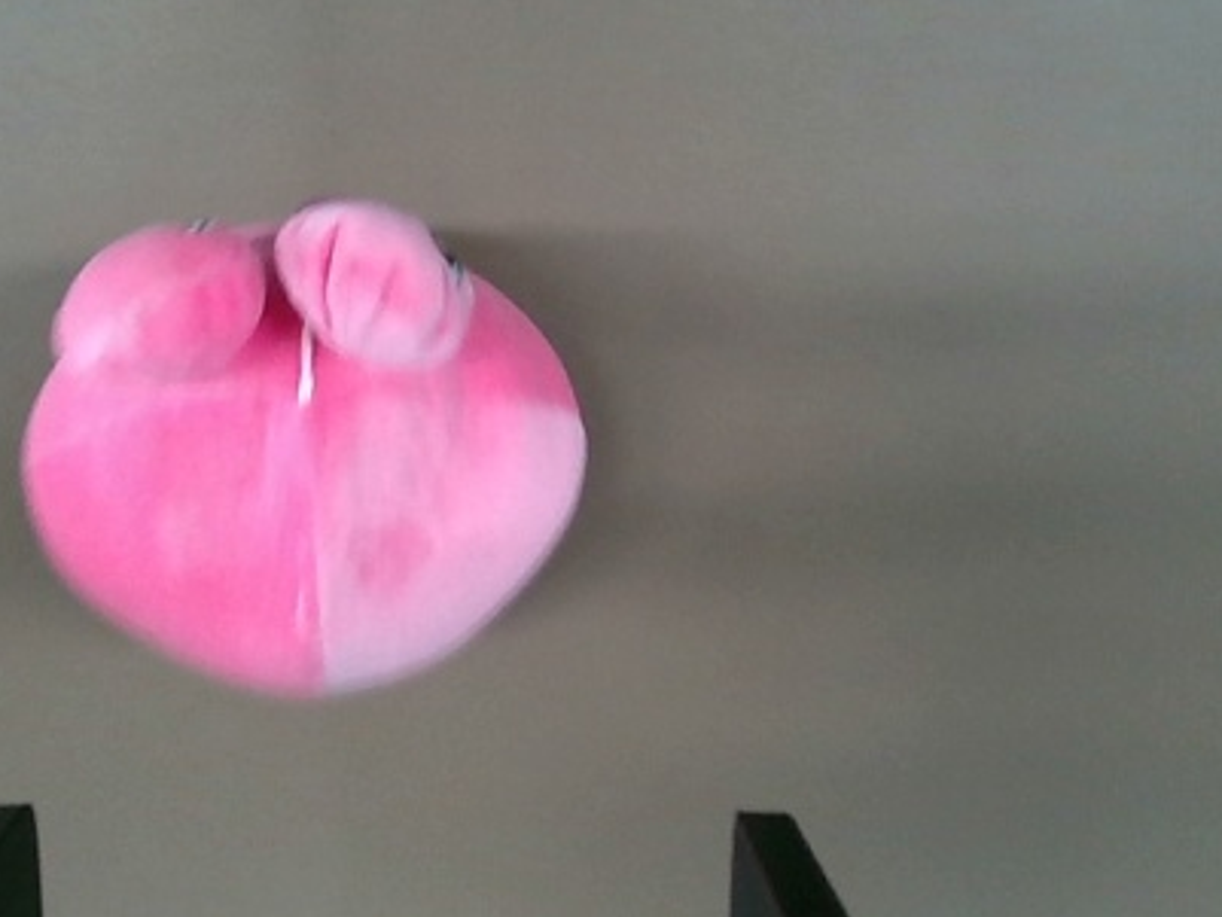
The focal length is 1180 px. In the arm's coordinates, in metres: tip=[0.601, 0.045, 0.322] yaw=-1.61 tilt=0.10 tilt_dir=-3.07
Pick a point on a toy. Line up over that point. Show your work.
Toy: pixel (303, 446)
Spot straight below the gripper: (426, 475)
Offset right in the image ≈ -0.036 m
Offset up in the image ≈ 0.013 m
Image right, in the arm's axes = (cos(yaw), sin(yaw)) = (cos(-1.61), sin(-1.61)) = (-0.039, -0.999)
Image up, in the arm's axes = (-sin(yaw), cos(yaw)) = (0.999, -0.039)
Move = offset right × image right + offset up × image up = -0.036 × (-0.039, -0.999) + 0.013 × (0.999, -0.039) = (0.014, 0.035) m
Target = tip + move = (0.601, 0.045) + (0.014, 0.035) = (0.615, 0.080) m
Distance to move = √(0.014² + 0.035²) = 0.038 m
Lined up already (within 0.02 m)? 0.038 ≥ 0.02, so no
